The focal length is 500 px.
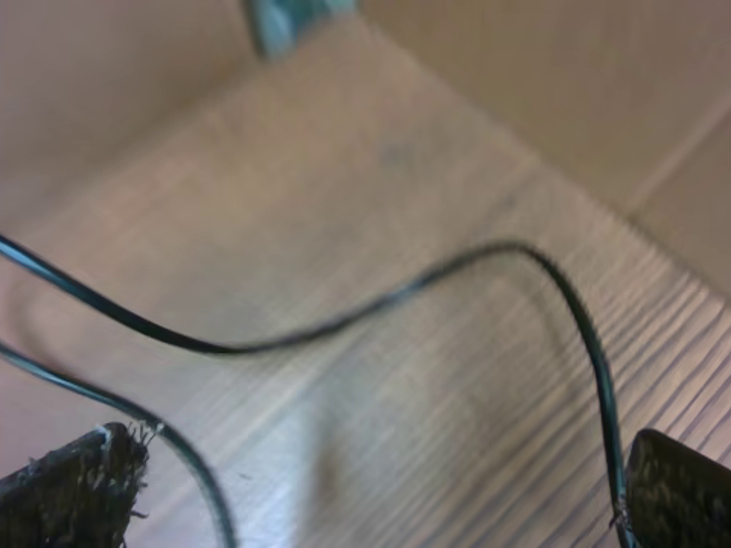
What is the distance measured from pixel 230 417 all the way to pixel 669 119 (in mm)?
223

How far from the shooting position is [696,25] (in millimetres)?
159

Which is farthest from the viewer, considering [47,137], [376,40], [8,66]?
[376,40]

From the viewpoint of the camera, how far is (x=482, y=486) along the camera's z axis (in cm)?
20.5

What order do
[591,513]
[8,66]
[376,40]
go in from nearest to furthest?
[591,513] → [8,66] → [376,40]

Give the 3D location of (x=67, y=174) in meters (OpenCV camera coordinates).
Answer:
(-0.159, -0.054, 0.271)

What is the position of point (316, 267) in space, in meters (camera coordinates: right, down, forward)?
(-0.024, -0.003, 0.245)

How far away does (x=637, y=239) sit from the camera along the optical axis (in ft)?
0.792

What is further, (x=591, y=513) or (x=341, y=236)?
(x=341, y=236)

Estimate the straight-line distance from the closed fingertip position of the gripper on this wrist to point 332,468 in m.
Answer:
0.128

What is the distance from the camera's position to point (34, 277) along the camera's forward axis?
0.823ft

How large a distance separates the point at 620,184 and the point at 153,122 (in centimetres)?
25.2

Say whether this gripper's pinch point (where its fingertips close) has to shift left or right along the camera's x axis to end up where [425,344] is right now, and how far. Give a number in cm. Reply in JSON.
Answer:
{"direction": "right", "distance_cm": 2.4}

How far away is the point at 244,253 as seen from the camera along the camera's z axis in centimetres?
25.0

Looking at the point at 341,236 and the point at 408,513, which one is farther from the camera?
the point at 341,236

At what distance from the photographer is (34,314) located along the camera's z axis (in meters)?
0.244

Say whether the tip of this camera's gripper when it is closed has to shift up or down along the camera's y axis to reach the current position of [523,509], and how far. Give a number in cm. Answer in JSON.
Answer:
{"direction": "down", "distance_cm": 6.3}

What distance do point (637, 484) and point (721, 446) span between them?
0.525 feet

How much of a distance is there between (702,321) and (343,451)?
178mm

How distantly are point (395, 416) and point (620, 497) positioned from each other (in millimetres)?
97

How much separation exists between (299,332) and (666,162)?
0.592ft

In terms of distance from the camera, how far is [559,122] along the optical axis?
239mm

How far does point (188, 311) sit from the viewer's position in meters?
0.240

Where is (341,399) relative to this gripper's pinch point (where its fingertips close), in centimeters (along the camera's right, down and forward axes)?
(-1.5, 2.2, 12.7)

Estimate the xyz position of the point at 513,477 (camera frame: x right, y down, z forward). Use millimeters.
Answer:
(63, 86, 206)

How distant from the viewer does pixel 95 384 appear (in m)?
0.230
